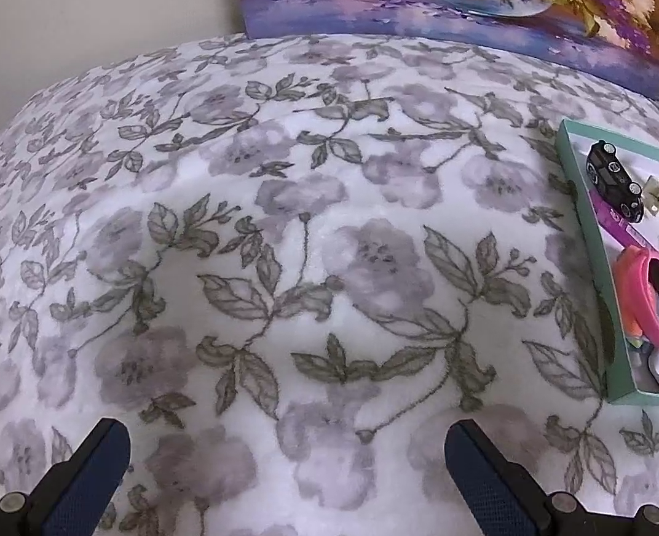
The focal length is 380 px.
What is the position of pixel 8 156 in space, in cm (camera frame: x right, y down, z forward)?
(-48.7, -19.7, 41.4)

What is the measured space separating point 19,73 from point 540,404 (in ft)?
3.269

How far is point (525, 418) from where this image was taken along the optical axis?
0.181m

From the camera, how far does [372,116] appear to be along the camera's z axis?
31.3 cm

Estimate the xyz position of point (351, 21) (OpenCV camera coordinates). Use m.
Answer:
(0.037, -0.319, 0.412)

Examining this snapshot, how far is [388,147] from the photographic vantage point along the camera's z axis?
29.3cm

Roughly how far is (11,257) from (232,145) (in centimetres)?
26.0

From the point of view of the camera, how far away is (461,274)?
0.231 metres

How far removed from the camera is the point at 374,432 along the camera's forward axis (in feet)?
0.612

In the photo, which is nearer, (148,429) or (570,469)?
(570,469)

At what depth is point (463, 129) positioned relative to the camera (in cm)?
30.3

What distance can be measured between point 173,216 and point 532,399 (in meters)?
0.284

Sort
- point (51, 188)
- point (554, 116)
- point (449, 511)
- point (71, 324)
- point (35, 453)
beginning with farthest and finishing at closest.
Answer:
1. point (51, 188)
2. point (554, 116)
3. point (71, 324)
4. point (35, 453)
5. point (449, 511)

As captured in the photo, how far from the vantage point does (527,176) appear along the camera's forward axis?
27.2cm

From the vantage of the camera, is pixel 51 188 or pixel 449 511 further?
pixel 51 188

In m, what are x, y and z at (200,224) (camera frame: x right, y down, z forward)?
(-0.097, -0.035, 0.274)

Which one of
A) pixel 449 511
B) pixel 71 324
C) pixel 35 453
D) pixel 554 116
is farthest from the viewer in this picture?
pixel 554 116

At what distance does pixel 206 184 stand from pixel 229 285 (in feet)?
0.338

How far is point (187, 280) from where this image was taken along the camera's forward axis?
0.248 m

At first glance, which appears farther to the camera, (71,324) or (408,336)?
(71,324)

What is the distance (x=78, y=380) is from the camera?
21.3 centimetres

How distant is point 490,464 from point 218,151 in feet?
0.983

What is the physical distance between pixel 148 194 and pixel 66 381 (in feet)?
0.552
